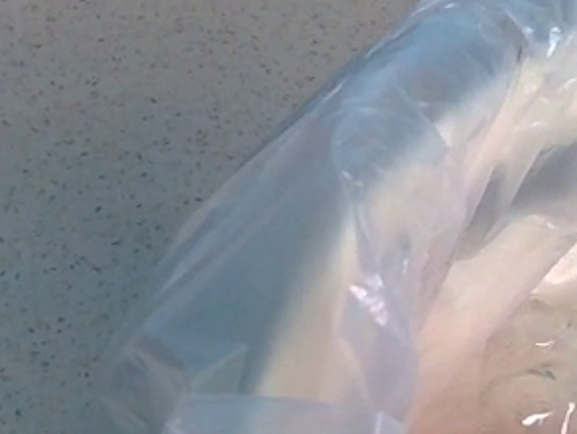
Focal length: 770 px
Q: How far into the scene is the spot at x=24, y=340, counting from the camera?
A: 38.6 cm
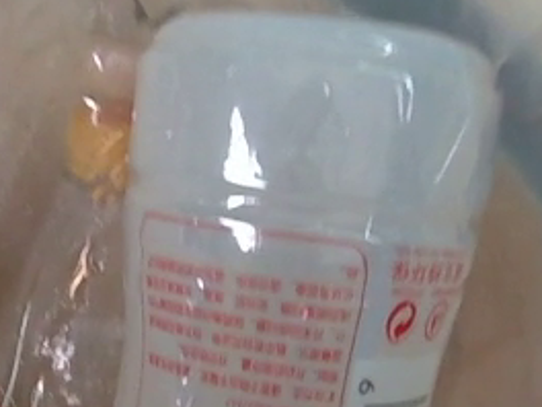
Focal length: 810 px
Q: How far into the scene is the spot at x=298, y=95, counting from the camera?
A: 10.5 cm
